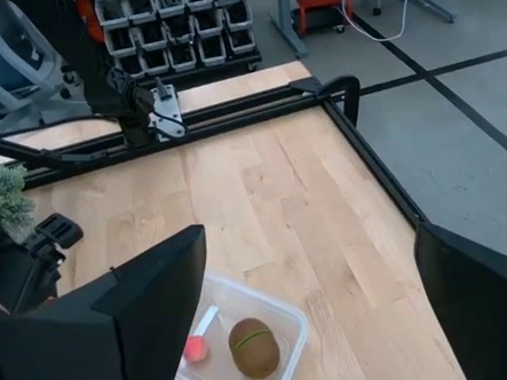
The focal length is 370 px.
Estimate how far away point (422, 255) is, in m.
0.101
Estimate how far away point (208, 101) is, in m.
0.797
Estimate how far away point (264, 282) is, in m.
0.506
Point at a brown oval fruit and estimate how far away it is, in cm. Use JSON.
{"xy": [253, 345], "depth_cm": 40.6}
